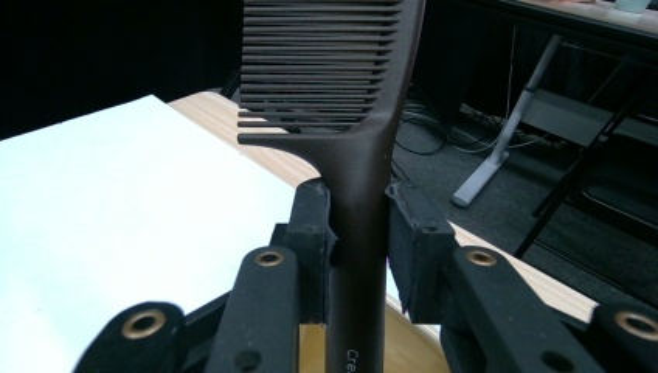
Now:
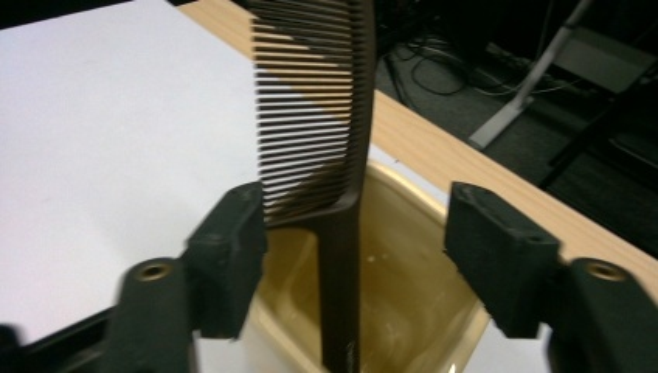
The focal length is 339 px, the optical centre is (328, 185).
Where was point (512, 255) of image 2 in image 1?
on the gripper
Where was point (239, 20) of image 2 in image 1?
[229, 113]
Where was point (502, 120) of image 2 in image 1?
[482, 175]
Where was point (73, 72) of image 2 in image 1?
[70, 174]
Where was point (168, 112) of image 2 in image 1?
[159, 208]
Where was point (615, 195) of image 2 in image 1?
[601, 241]
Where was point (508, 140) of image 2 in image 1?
[491, 194]
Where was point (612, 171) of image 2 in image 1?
[594, 218]
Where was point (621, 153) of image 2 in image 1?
[596, 204]
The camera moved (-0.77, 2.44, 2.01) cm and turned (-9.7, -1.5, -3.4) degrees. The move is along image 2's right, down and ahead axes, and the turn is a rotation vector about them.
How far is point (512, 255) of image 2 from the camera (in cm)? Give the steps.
Match in image 1: it moves with the camera, so can't triangulate
Depth by eye ≈ 7.0 cm
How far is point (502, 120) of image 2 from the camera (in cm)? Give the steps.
Match in image 1: (482, 175)
Lens distortion: small
With the camera's turn undone = (482, 175) rotated by (9.7, 1.5, 3.4) degrees = (498, 126)
Disparity in y = 126 - 120 = 6 px, too small to triangulate
Depth by eye ≈ 135.6 cm
